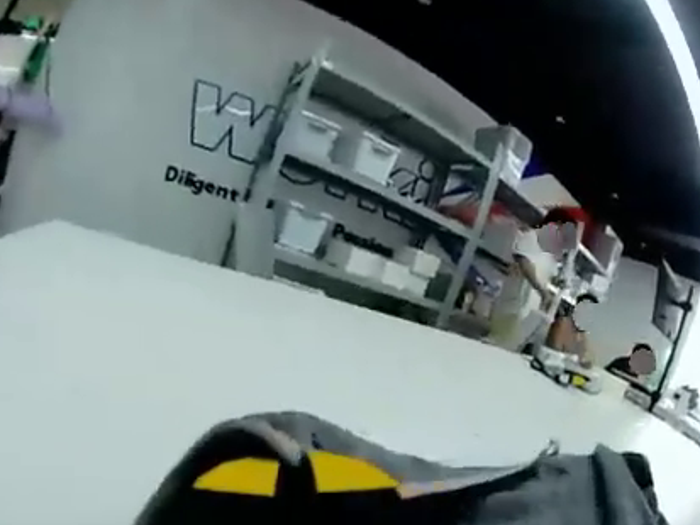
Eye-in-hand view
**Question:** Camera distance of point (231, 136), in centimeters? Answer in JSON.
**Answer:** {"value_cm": 220.3}

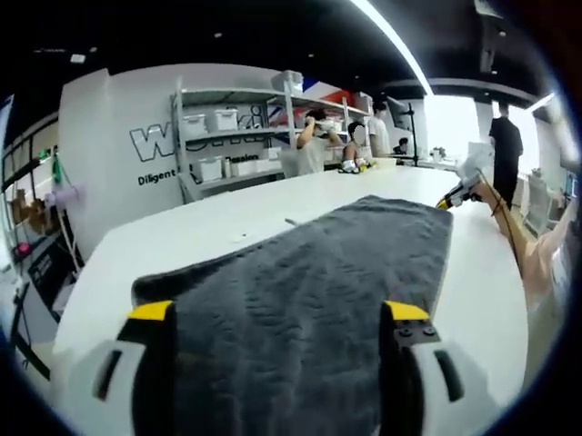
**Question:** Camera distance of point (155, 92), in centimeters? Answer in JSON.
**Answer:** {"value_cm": 165.2}

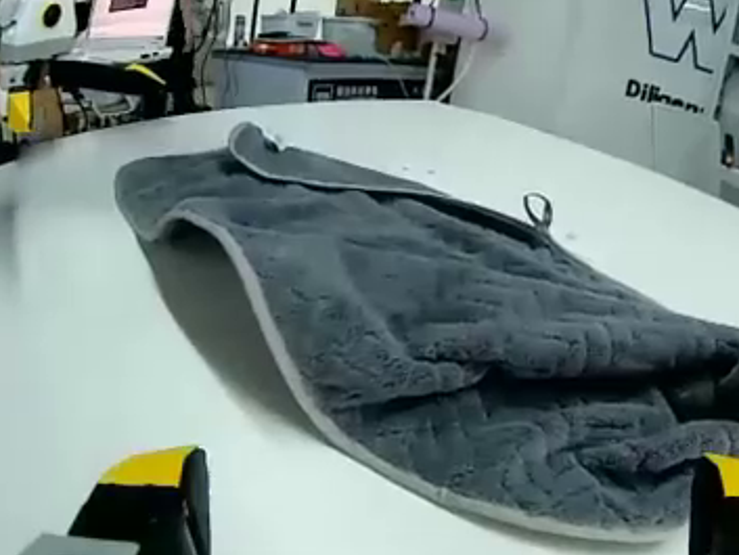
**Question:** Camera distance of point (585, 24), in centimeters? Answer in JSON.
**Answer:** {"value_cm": 206.1}

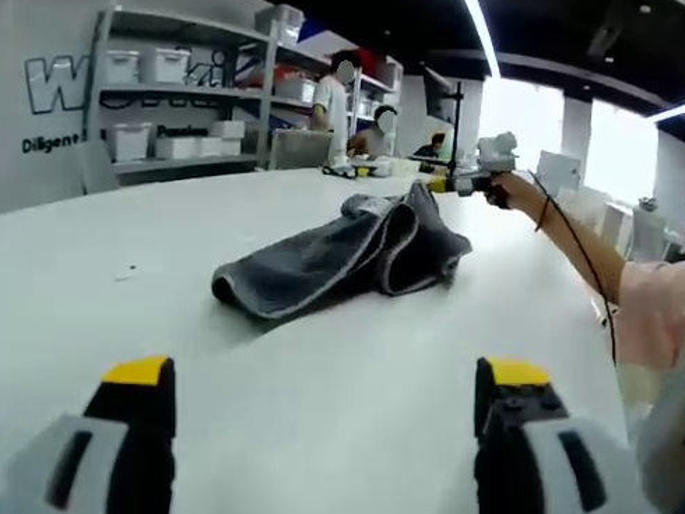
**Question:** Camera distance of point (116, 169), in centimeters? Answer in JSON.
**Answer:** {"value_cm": 143.5}

